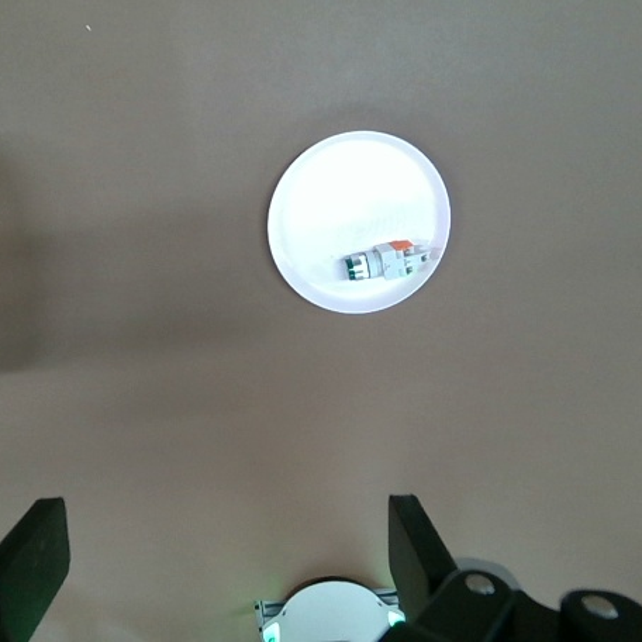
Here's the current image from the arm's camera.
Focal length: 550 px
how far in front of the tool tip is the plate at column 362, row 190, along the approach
About 40.7 cm.

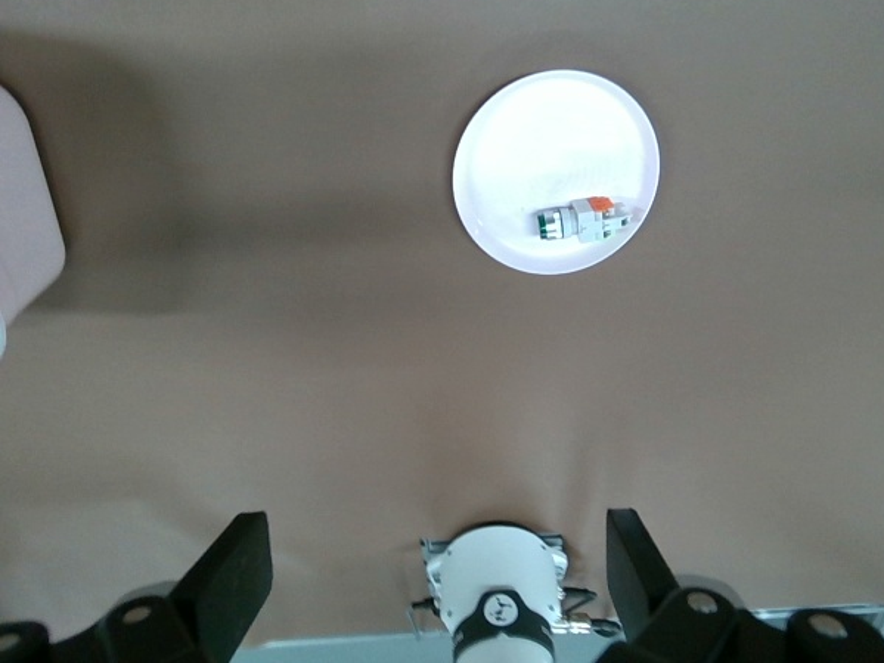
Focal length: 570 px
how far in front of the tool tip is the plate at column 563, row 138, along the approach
About 36.3 cm.

